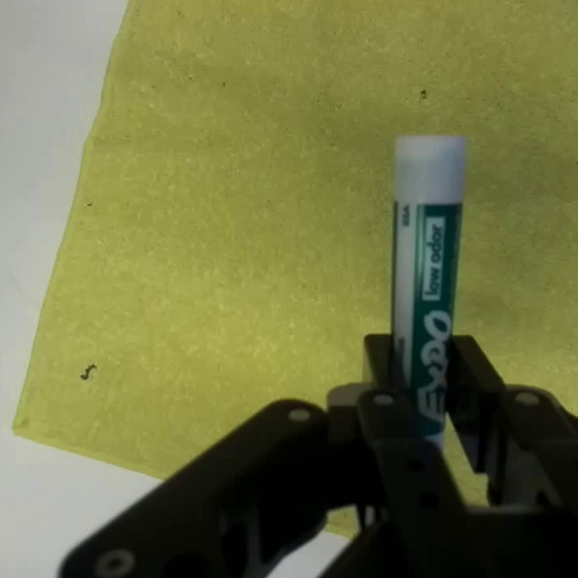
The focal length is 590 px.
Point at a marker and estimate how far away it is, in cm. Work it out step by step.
Pixel: (428, 154)
Edges: (391, 288), (454, 290)
Span in pixels = √((454 − 391)² + (290 − 288)²) = 63 px
Actual span ≈ 1.6 cm
Distance = focal length × actual span ÷ span in pixels = 590 × 1.6 ÷ 63 = 15.0 cm
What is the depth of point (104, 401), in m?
0.314
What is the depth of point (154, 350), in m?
0.309
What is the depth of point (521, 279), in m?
0.288
